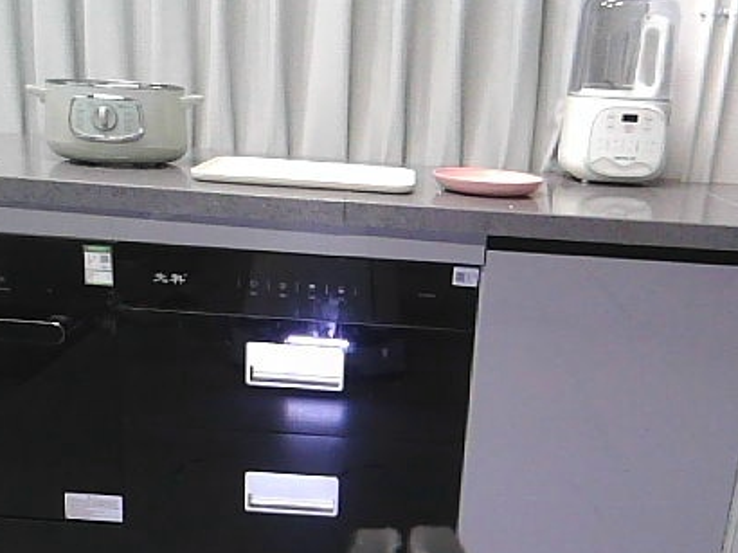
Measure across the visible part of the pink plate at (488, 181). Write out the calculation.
Actual size ≈ 18.4 cm
Endpoints: (438, 181), (542, 181)
Apparent size = 542 - 438 = 104 px
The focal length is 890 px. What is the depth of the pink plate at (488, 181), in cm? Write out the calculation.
Distance = focal length × actual size / apparent size = 890 × 18.4 / 104 = 157.5 cm
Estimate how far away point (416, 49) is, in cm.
192.0
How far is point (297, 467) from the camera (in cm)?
154.9
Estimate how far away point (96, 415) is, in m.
1.52
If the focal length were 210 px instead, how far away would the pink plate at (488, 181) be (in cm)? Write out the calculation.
Distance = focal length × actual size / apparent size = 210 × 18.4 / 104 = 37.2 cm
